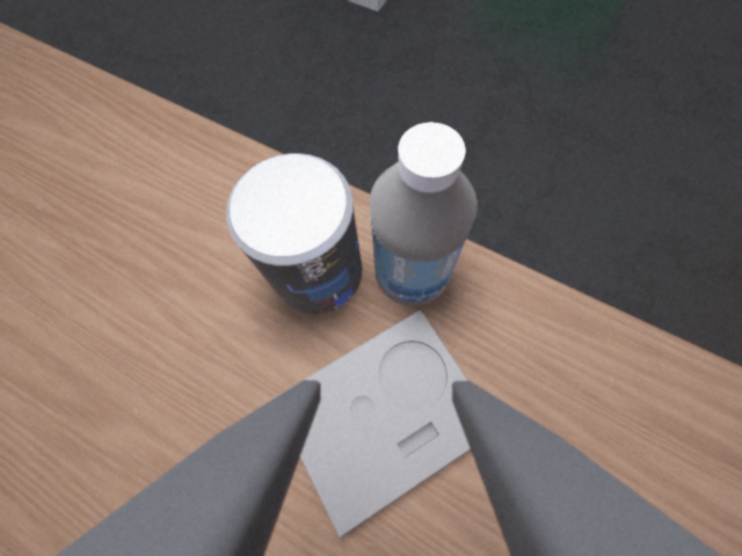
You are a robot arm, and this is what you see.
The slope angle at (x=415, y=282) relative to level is 90 degrees.
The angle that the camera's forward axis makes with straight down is 21 degrees.
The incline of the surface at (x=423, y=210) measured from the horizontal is 60 degrees.
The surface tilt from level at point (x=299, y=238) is 0 degrees.
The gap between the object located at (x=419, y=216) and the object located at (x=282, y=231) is 10mm.
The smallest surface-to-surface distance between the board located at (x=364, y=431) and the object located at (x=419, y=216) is 6mm.
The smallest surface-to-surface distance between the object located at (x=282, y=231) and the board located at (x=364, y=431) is 36mm.
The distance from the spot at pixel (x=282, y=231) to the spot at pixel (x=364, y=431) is 150mm.
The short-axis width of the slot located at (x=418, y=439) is 10mm.
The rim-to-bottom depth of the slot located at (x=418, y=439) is 9mm.
